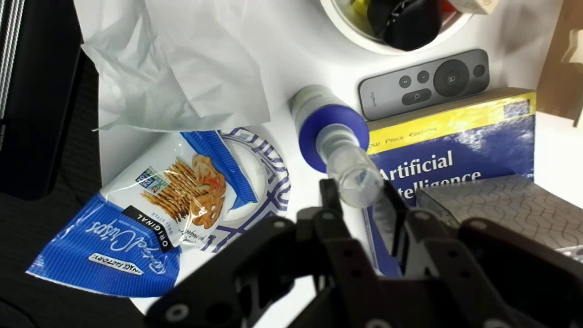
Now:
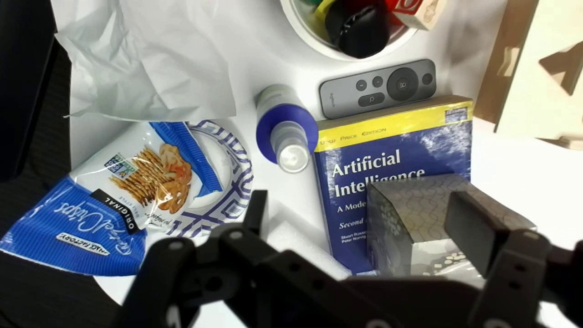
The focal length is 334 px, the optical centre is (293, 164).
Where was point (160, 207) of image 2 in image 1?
[194, 222]
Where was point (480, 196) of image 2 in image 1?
[555, 201]
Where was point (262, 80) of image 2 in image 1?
[296, 82]
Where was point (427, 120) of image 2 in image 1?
[483, 116]
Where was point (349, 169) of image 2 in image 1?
[395, 174]
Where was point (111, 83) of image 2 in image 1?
[139, 93]
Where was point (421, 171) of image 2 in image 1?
[477, 174]
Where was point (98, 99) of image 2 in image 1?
[127, 110]
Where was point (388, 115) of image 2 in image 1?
[438, 113]
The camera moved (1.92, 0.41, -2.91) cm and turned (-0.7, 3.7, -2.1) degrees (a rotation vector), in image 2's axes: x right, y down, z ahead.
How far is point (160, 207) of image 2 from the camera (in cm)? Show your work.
Same point in image 1: (194, 222)
Lens distortion: small
With the camera's turn undone = (194, 222) rotated by (0.7, -3.7, 2.1) degrees = (168, 215)
Disparity in x = 168 − 160 = 8 px, too small to triangulate
Depth by eye ≈ 34.9 cm
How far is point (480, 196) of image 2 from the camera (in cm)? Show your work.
Same point in image 1: (555, 201)
Lens distortion: small
With the camera's turn undone = (555, 201) rotated by (0.7, -3.7, 2.1) degrees = (520, 204)
Disparity in x = 520 − 480 = 40 px
Pixels from centre = 520 − 293 = 227 px
Depth = (focal length × move right − pixels from centre × move ahead) ÷ disparity = (334 × 1.92 − 227 × (-2.91)) ÷ 40 = (641.28 − (-660.57)) ÷ 40 = 1301.85 ÷ 40 = 32.5 cm
